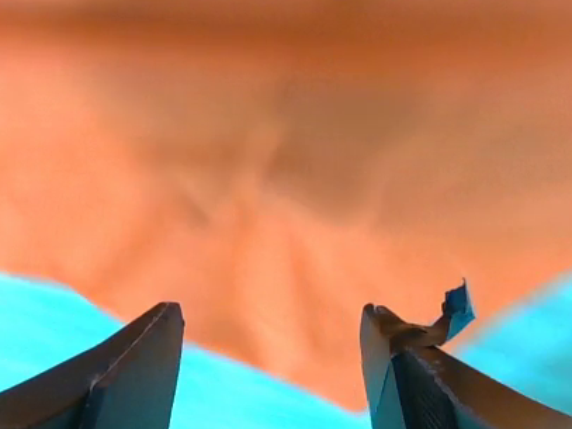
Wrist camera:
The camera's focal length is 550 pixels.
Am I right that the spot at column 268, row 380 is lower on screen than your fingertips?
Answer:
yes
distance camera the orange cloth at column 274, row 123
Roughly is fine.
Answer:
153 mm
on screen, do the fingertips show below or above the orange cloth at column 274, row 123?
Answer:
below
